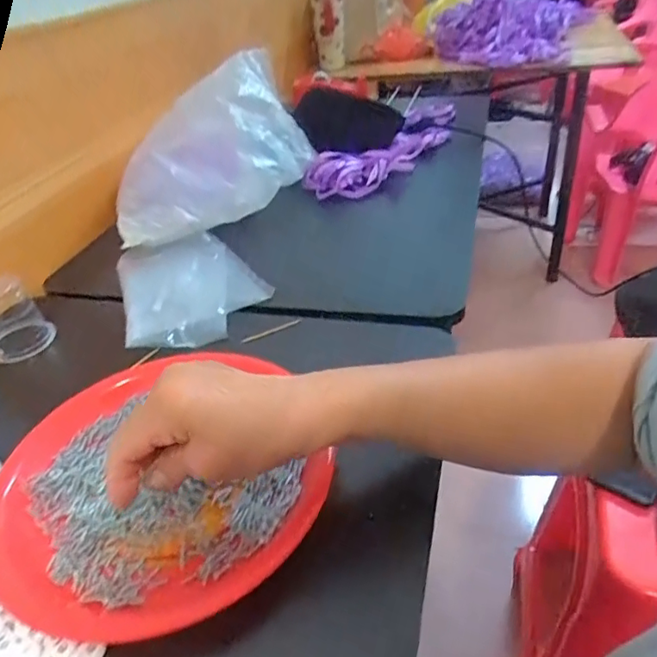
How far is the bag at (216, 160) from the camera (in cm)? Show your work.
Edge pixels: (117, 227), (307, 137)
Actual size ≈ 27.1 cm
Apparent size = √((307 − 117)² + (227 − 137)²) = 210 px
Focal length ≈ 550 px
Depth = focal length × actual size / apparent size = 550 × 27.1 / 210 = 71.0 cm
